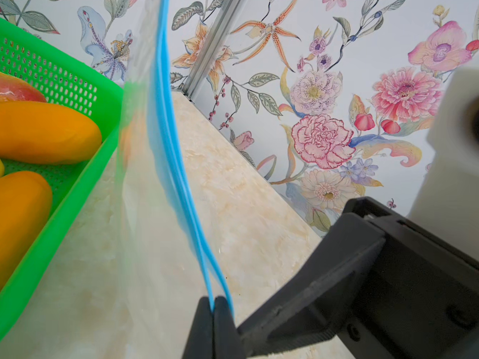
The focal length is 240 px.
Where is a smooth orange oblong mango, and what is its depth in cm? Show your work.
Location: (30, 132)
Edge pixels: (19, 161), (25, 101)
Apparent size = √((25 - 19)² + (161 - 101)²) = 60 px
Physical size ≈ 6.8 cm
Distance from the camera = focal length · physical size / apparent size = 240 · 6.8 / 60 = 27.2 cm
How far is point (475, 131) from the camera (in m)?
0.07
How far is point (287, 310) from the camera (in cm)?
9.2
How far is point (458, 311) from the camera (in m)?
0.08
